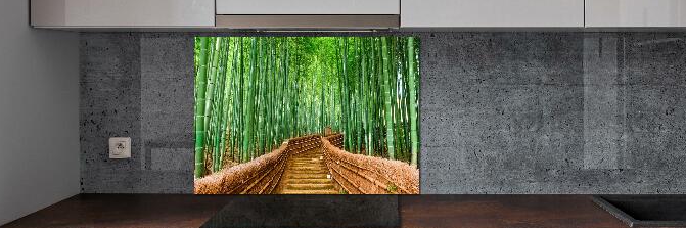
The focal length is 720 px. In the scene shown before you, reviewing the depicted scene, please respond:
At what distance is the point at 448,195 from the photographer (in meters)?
2.47

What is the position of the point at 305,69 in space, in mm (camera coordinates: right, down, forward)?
(-129, -156, 2518)

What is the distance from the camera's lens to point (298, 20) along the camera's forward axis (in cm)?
215

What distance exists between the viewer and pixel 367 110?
8.24 ft

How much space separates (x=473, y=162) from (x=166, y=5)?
1132 mm

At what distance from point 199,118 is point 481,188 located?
101 cm

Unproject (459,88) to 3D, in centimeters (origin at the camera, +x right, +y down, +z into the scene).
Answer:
(41, -9, 248)

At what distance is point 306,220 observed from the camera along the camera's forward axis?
202 centimetres

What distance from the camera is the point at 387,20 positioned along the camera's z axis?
7.02 ft

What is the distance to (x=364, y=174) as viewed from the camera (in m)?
2.53

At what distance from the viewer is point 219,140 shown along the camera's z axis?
2.57 metres

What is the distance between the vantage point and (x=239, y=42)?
100 inches

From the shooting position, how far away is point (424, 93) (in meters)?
2.50

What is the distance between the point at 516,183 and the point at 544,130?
209 mm

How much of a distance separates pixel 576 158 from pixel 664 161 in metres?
0.30

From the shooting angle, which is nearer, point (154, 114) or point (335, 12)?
point (335, 12)

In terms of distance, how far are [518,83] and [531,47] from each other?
0.13 meters

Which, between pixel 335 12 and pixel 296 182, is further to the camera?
pixel 296 182

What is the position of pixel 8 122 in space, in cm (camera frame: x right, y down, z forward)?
(-93, 2, 209)

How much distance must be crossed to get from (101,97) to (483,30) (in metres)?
1.34
